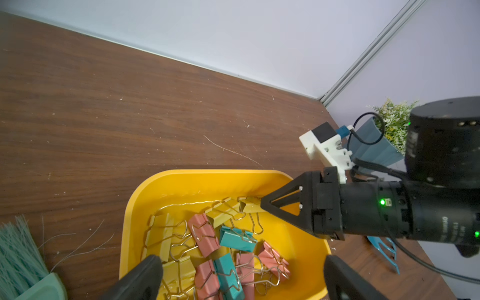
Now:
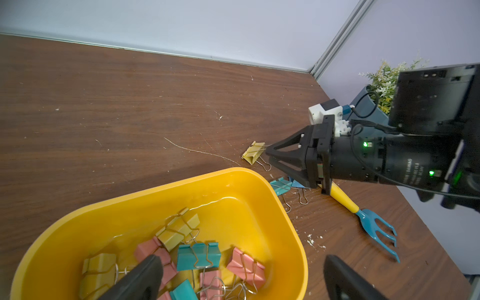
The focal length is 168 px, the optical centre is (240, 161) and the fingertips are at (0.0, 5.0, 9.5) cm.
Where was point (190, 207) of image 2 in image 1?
[232, 197]
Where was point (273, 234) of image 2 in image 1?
[298, 238]
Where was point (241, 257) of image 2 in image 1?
[271, 250]
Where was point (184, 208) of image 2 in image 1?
[227, 197]
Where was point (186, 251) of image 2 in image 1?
[228, 231]
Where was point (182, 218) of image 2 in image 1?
[226, 204]
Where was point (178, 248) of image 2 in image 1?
[221, 228]
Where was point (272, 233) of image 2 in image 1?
[296, 237]
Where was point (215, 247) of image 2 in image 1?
[250, 236]
